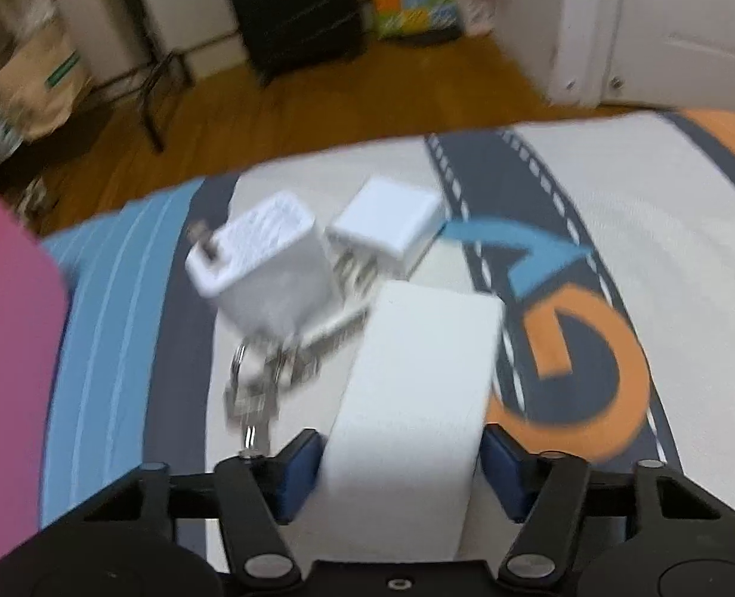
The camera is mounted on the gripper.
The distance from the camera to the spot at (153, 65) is 119 cm.
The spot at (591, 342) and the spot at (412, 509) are 10 cm apart.
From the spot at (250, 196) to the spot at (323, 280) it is 11 cm.
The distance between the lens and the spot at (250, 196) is 25 cm.
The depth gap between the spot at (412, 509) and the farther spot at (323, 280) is 6 cm.
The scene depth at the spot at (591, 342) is 16 cm.
